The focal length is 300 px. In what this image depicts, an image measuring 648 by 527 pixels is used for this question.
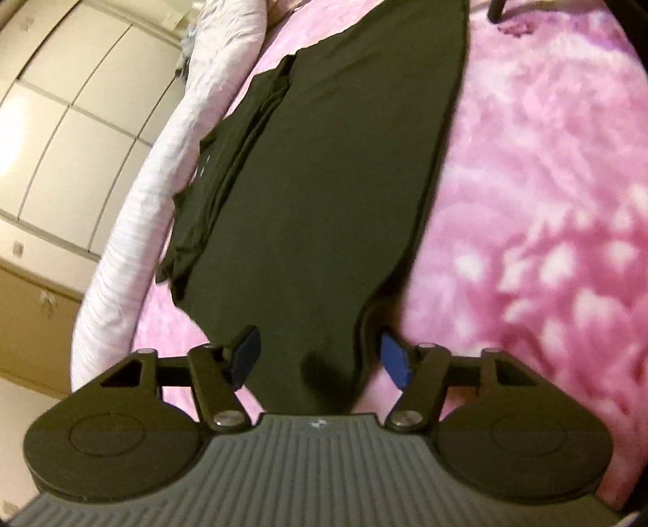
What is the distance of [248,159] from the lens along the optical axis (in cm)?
41.7

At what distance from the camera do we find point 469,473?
4.1cm

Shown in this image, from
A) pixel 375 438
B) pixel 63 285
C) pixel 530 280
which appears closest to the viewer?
pixel 375 438

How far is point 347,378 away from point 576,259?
4.96 inches

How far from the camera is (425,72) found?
0.633 feet

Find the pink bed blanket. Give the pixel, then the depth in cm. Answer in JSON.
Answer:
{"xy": [526, 202], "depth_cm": 11.5}

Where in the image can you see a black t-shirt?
(332, 182)

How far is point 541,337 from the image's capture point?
0.092m

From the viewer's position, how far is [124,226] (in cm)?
64.7

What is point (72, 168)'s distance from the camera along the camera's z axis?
1510 millimetres

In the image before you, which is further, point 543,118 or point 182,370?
point 543,118

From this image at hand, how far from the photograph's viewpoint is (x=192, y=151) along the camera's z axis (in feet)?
2.224

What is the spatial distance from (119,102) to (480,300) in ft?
7.974

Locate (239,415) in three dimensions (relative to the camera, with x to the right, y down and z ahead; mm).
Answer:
(-19, 37, 63)

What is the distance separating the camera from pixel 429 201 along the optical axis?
16.2 centimetres

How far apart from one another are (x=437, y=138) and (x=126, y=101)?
235.3cm

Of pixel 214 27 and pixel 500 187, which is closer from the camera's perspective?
pixel 500 187

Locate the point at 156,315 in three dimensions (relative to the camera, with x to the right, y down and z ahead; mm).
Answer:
(-319, 108, 519)

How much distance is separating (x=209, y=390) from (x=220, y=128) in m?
0.660
